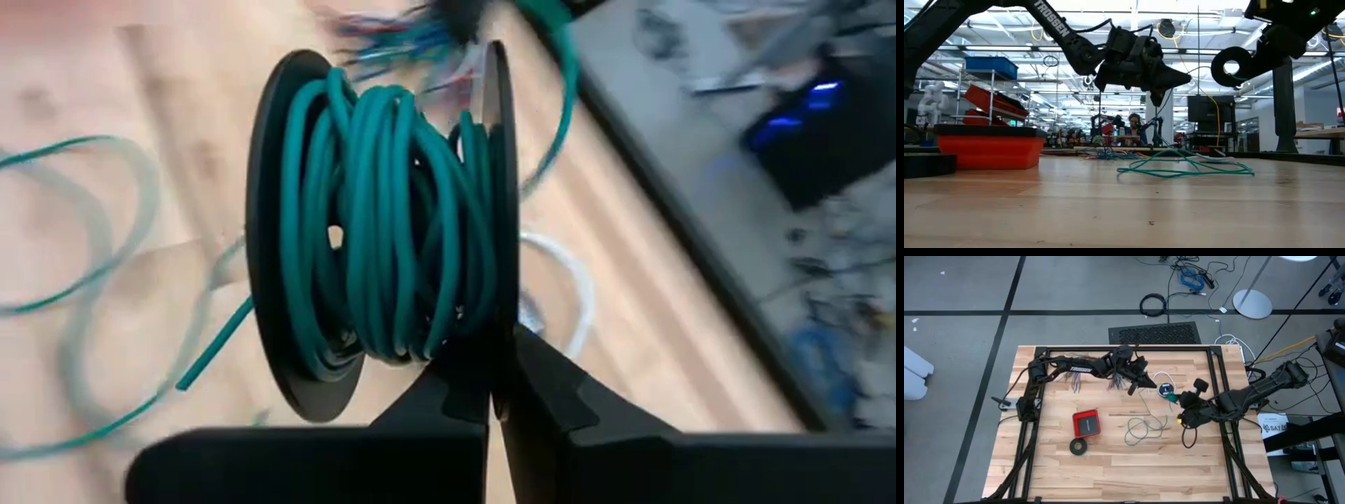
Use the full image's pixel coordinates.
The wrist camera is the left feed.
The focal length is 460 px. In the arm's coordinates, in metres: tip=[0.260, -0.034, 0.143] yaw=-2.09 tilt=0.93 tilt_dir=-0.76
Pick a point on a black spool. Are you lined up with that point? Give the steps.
Black spool: at (266, 241)
Going straight down, the gripper lands at: (376, 434)
Gap right in the image ≈ -0.052 m
Gap up in the image ≈ 0.006 m
Image right, in the arm's axes = (cos(yaw), sin(yaw)) = (cos(-2.09), sin(-2.09)) = (-0.496, -0.868)
Image up, in the arm's axes = (-sin(yaw), cos(yaw)) = (0.868, -0.496)
Move = gap right × image right + gap up × image up = -0.052 × (-0.496, -0.868) + 0.006 × (0.868, -0.496) = (0.031, 0.042) m
Target = tip + move = (0.260, -0.034) + (0.031, 0.042) = (0.291, 0.008) m
Length of the move = √(0.031² + 0.042²) = 0.052 m
Lined up (within 0.02 m)? 0.052 ≥ 0.02, so no
